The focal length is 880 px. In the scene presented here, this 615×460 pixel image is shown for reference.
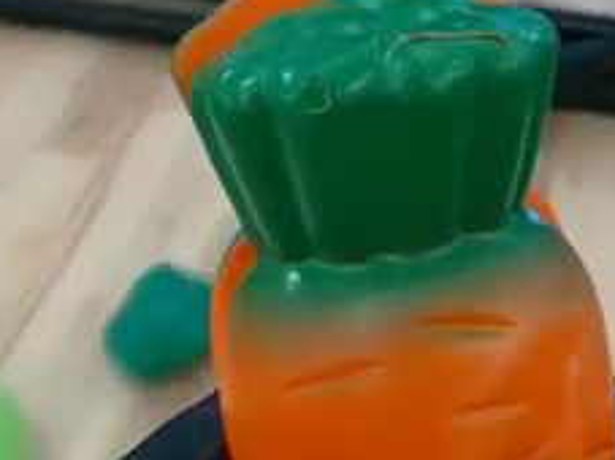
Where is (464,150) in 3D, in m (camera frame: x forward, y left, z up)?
(0.068, -0.012, 0.006)

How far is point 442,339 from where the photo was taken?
7.0 cm

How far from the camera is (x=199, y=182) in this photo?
1.681ft

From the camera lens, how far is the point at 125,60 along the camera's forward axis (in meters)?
0.592

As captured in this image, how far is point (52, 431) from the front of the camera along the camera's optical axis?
0.413 m

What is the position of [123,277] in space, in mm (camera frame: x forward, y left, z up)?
(471, 98, -26)

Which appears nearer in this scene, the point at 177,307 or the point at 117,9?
the point at 177,307

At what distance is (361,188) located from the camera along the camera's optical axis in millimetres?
68

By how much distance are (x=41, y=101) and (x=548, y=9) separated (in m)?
0.331

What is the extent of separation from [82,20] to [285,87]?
0.577 metres

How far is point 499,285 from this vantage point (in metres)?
0.071

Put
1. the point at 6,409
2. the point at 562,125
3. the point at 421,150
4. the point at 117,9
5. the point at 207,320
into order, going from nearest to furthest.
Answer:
the point at 421,150
the point at 6,409
the point at 207,320
the point at 562,125
the point at 117,9

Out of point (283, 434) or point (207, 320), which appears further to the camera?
point (207, 320)

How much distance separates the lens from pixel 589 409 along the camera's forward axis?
76mm

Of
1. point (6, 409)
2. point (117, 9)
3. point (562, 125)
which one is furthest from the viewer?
point (117, 9)

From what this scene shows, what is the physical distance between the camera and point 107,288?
1.530 feet

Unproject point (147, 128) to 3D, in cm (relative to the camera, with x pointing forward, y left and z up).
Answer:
(54.6, 9.8, 6.2)

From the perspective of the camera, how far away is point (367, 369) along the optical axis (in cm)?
7.0

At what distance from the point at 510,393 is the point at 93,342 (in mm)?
396

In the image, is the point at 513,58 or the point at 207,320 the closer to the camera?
the point at 513,58

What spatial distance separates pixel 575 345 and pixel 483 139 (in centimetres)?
2.0

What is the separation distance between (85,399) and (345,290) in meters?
0.377

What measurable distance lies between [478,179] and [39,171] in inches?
19.34
